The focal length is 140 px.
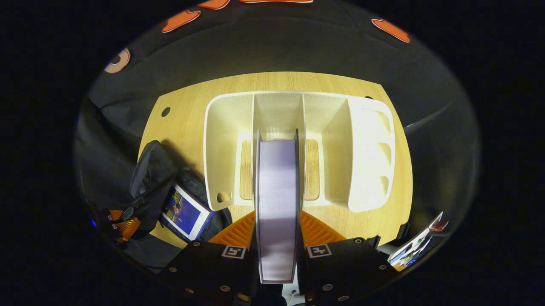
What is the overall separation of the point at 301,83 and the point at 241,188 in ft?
1.44

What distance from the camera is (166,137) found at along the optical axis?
407mm

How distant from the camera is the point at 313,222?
0.11 metres

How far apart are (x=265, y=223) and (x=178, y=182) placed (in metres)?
0.35

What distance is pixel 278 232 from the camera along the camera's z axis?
0.350 ft

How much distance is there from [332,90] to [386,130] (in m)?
0.30

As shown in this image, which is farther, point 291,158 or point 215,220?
point 215,220

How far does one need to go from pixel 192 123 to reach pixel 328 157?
45.3 cm

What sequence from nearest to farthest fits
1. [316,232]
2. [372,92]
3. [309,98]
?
[316,232] → [309,98] → [372,92]

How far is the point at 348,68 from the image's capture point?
1.094 ft

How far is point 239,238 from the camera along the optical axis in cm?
8.7

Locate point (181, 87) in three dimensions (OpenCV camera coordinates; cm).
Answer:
(-40.9, -35.1, 42.5)

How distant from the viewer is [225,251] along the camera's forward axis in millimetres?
61

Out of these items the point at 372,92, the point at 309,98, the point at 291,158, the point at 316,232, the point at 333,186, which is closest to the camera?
the point at 316,232

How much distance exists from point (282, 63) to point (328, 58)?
0.509 feet

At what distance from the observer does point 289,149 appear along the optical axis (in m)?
0.13

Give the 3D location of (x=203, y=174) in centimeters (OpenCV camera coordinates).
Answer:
(-20.9, 5.9, 36.3)

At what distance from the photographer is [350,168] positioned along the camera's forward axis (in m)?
0.21

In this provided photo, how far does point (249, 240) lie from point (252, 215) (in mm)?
45

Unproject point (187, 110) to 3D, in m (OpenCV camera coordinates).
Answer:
(-0.333, -0.206, 0.425)

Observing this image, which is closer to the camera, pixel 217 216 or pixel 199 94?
pixel 217 216

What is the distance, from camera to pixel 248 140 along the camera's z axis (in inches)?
14.59

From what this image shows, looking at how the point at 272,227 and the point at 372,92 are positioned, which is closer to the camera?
the point at 272,227
